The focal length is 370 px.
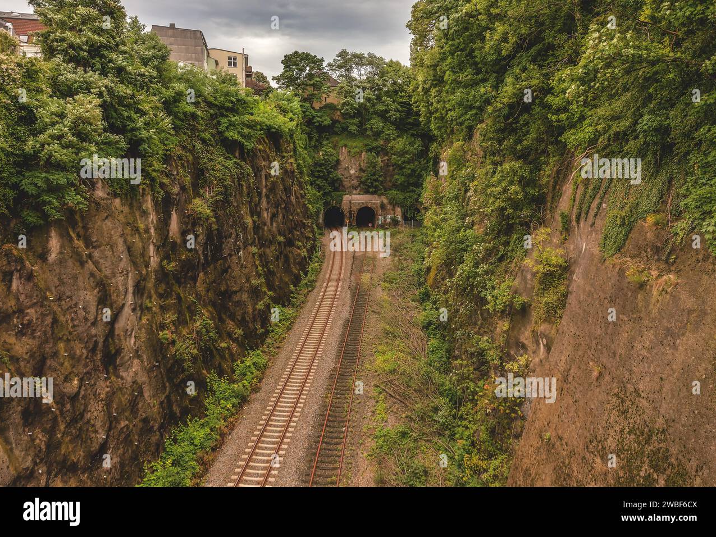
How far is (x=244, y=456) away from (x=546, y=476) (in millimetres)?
10508

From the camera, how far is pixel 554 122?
12955mm

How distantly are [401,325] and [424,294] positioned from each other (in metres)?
4.40

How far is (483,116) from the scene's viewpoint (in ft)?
60.2

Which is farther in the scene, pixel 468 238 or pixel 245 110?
pixel 245 110

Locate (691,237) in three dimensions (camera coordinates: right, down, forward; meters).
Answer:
(6.85, -0.64, 7.47)

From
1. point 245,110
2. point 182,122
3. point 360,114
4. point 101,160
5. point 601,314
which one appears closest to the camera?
point 601,314

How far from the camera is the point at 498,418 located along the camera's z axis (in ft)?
43.0

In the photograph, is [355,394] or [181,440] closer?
[181,440]

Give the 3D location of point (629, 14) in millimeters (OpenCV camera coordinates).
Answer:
(6844, -6397, 9182)

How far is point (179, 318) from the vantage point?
1515 cm

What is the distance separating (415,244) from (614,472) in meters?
27.8

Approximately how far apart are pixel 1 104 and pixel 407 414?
55.7ft

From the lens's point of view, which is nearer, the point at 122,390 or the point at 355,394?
the point at 122,390

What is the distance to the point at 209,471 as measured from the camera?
13592 millimetres

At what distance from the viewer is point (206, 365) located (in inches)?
660

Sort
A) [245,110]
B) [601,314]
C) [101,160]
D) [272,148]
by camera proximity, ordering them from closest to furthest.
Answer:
[601,314], [101,160], [245,110], [272,148]

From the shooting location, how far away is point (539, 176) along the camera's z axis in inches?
567

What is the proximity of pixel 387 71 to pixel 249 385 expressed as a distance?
4005cm

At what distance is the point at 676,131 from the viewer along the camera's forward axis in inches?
320

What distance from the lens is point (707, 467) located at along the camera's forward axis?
6.33 metres

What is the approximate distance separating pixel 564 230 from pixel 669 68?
503cm

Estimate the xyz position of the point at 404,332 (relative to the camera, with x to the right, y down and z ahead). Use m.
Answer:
(2.84, 3.91, 22.22)
